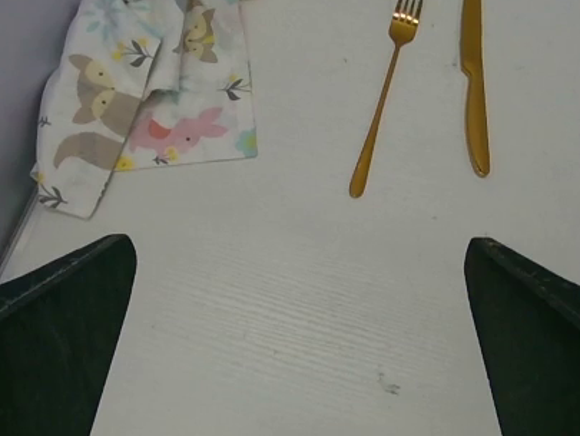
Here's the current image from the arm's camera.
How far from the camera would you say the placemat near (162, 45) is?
It's roughly 45.0 centimetres from the lens.
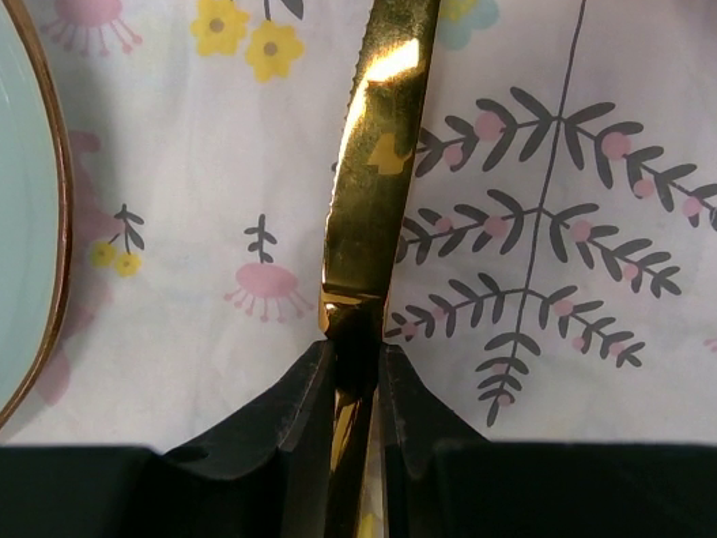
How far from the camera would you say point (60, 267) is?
It's roughly 13.4 centimetres from the lens.
